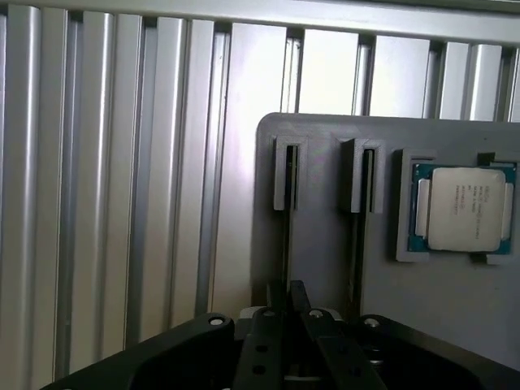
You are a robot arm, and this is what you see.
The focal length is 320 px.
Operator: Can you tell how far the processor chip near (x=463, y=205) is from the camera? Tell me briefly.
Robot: About 15.7 centimeters from the camera.
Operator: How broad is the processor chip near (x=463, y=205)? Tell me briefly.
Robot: Just about 5.1 centimeters.
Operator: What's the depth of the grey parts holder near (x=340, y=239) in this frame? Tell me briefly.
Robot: About 17.1 centimeters from the camera.
